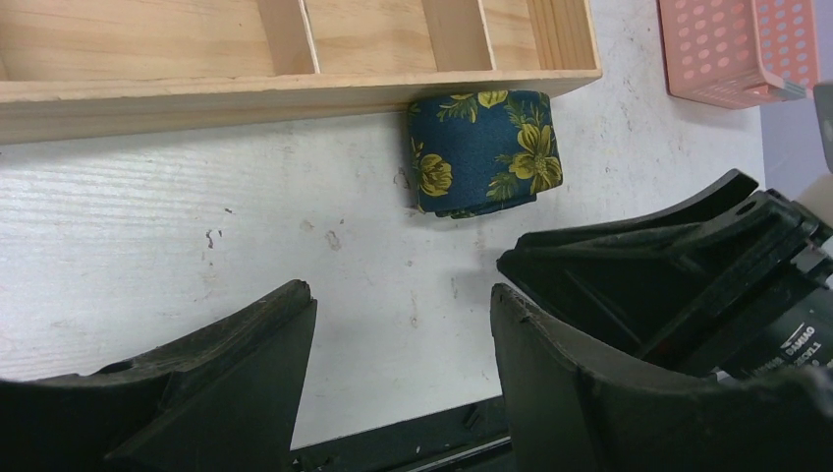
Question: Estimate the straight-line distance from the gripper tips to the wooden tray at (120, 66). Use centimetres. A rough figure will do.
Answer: 16 centimetres.

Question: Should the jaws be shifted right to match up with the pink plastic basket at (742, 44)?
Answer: Yes.

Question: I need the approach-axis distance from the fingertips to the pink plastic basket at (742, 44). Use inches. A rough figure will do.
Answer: 12 inches.

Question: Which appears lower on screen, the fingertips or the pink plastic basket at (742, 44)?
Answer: The fingertips.

